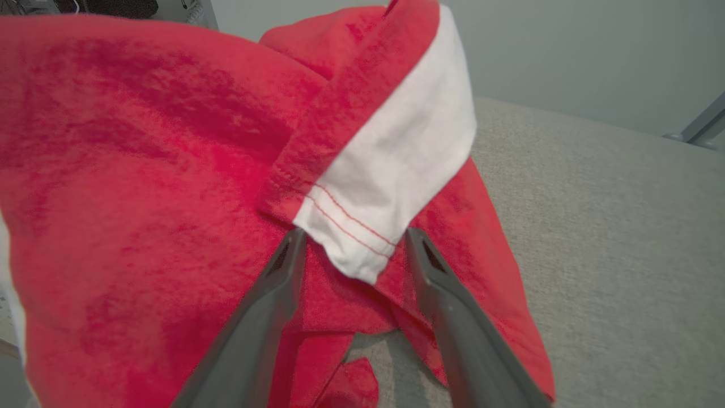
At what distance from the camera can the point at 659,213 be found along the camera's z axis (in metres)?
0.194

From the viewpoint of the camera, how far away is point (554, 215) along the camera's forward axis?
0.613 ft

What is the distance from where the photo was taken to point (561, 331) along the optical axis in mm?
140

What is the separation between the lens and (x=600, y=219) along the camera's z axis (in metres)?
0.187

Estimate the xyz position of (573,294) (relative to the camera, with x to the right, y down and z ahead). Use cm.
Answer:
(11.8, 4.3, 15.2)

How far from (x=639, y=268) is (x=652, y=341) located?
0.152 feet

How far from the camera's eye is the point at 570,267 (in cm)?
16.2

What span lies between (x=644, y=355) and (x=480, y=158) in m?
0.155

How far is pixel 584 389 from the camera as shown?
0.125m

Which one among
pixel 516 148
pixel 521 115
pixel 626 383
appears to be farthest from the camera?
pixel 521 115

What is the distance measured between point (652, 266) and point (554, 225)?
0.202 feet

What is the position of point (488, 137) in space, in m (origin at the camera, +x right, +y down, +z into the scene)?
(0.109, -0.069, 0.239)

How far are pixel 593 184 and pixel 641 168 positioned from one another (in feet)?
0.214

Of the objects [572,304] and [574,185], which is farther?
[574,185]

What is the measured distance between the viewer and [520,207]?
190mm

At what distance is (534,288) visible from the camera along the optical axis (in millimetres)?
153

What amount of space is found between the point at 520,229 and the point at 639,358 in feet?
0.286

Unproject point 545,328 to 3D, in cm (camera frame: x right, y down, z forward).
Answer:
(9.4, 5.8, 14.0)

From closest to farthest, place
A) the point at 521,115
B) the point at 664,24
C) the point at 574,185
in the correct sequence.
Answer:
the point at 574,185, the point at 521,115, the point at 664,24

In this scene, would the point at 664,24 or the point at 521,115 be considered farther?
the point at 664,24

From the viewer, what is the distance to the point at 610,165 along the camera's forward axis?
0.227m

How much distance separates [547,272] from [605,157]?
15.0cm
